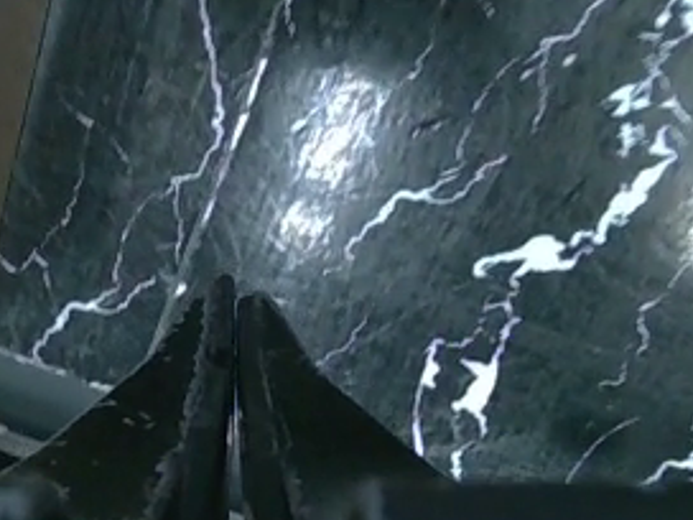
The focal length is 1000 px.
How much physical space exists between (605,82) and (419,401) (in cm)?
9.1

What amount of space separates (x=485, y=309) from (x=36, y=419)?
0.12 m

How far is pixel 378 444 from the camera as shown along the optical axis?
92mm

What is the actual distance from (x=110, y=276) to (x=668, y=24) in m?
0.14

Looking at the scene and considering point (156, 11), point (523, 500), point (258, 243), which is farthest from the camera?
point (258, 243)

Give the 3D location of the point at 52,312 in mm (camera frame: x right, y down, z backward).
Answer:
(-75, 13, -251)

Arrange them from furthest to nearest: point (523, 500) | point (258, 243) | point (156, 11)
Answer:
point (258, 243) > point (156, 11) > point (523, 500)

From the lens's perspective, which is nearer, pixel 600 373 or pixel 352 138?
pixel 352 138

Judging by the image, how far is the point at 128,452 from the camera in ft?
0.29

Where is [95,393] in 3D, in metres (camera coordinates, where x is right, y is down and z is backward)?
(-0.026, 0.014, -0.101)

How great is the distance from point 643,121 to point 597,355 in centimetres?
6.0

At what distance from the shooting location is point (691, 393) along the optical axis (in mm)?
251

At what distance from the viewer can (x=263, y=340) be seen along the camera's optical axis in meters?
0.12

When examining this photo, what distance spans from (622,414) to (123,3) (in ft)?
0.51

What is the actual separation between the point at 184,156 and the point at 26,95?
38mm

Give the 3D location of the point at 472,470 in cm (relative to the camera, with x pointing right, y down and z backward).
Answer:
(3.2, 5.4, -26.6)

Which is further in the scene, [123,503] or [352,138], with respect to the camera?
[352,138]

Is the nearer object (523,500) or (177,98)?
(523,500)

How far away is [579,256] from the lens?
235 mm

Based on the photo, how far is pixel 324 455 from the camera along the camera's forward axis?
0.09 meters

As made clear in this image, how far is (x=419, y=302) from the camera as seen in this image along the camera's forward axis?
24.3 cm

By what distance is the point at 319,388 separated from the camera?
0.11 meters

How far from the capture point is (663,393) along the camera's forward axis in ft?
0.83
